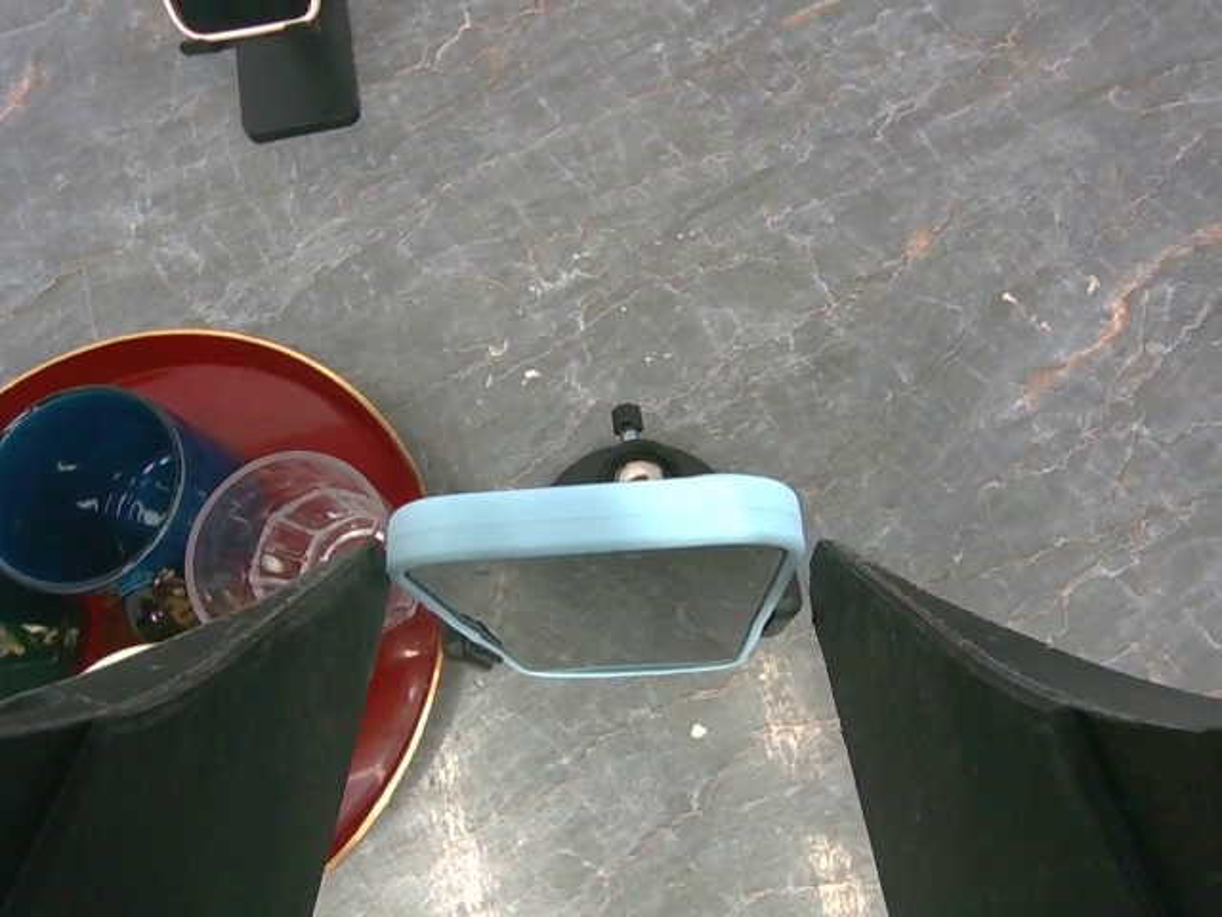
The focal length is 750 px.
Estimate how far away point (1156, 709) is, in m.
0.071
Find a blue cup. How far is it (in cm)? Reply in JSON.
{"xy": [107, 478], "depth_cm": 36.6}
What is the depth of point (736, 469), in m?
0.392
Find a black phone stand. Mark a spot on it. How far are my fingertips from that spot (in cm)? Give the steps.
Where the fingertips would meet: pixel (598, 564), depth ~ 14.9 cm
Black phone stand: pixel (298, 86), depth ~ 45.3 cm
Ahead = object depth - fingertip depth = 45.3 - 14.9 = 30.4 cm
Right of the fingertips ~ -18.7 cm
Down from the fingertips ~ -24.9 cm
Distance = sqrt(ahead**2 + right**2 + down**2) = sqrt(30.4**2 + (-18.7)**2 + (-24.9)**2) = 43.5 cm
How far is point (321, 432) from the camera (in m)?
0.400
